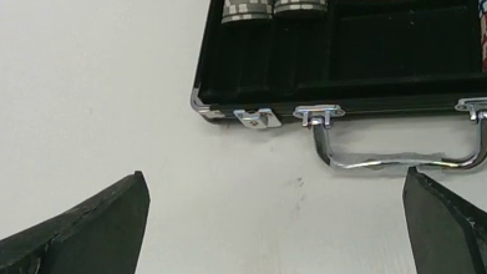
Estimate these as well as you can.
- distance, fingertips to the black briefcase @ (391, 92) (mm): 177
